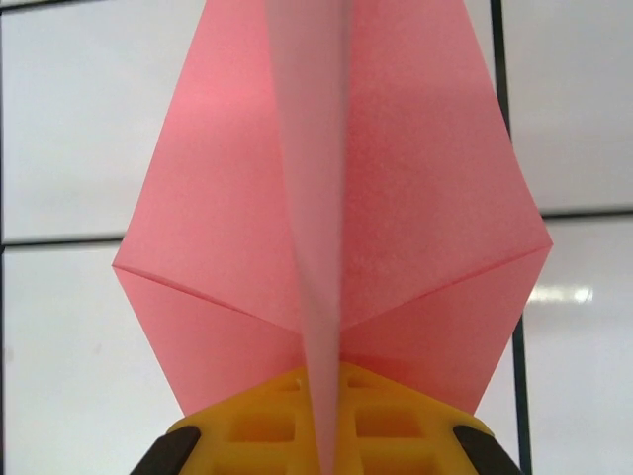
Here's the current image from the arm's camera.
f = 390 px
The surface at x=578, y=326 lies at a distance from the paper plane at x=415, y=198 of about 3 in.
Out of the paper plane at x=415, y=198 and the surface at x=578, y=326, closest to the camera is the paper plane at x=415, y=198.
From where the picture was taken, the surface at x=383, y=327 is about 3 in away.
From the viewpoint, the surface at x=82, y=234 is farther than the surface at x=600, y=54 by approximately 1 in.
